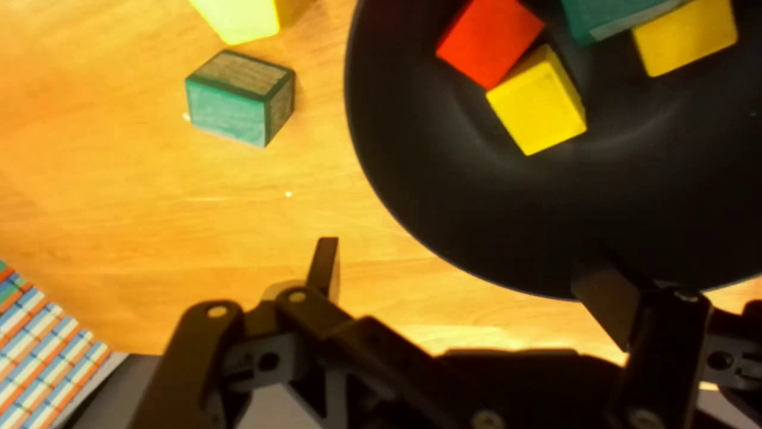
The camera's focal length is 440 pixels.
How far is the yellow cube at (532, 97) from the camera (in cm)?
18.3
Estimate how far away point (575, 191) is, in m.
0.20
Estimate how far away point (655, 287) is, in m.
0.13
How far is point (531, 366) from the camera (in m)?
0.09
